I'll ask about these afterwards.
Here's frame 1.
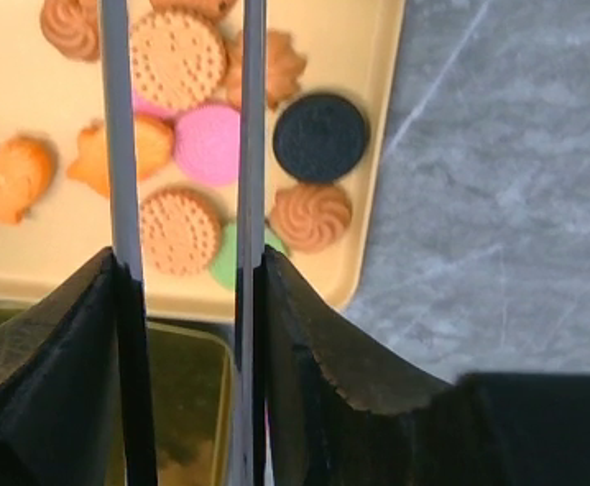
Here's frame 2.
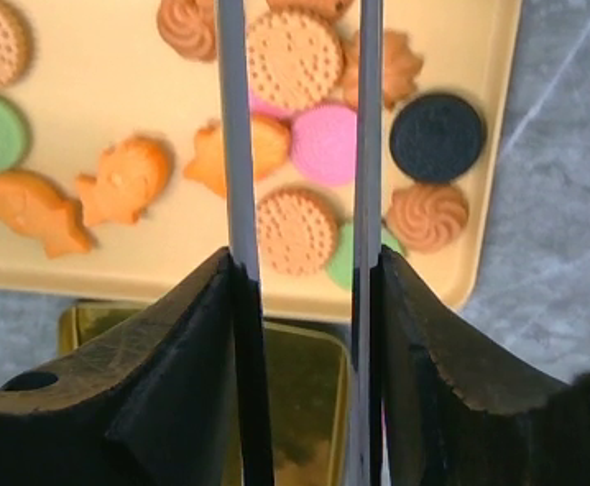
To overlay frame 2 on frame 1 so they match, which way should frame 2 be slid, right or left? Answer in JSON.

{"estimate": "left"}

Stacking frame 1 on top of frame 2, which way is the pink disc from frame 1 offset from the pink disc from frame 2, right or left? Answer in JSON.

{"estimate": "left"}

